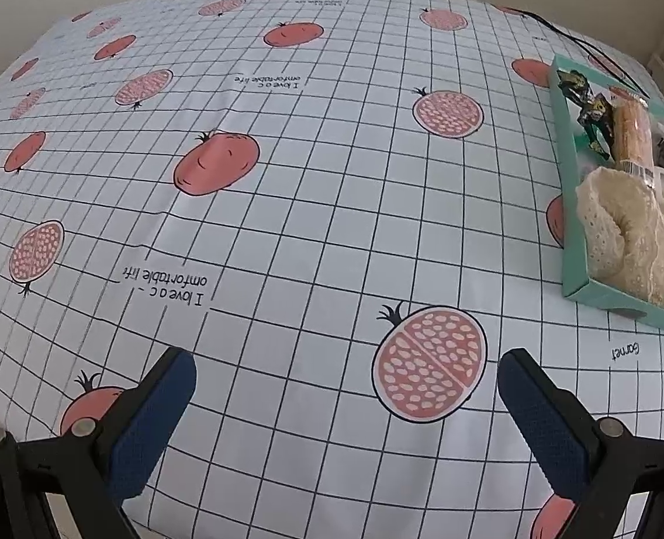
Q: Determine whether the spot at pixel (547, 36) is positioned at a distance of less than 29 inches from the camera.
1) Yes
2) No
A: 1) Yes
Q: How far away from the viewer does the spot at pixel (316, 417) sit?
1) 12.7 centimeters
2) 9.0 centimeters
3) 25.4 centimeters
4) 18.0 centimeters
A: 4) 18.0 centimeters
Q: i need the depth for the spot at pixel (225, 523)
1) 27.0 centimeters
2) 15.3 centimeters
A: 2) 15.3 centimeters
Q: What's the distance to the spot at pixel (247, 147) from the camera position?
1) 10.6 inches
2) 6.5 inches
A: 1) 10.6 inches
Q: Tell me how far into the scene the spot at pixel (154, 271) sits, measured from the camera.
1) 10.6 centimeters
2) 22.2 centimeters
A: 2) 22.2 centimeters
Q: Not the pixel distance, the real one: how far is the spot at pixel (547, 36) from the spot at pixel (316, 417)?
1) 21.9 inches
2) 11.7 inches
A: 1) 21.9 inches
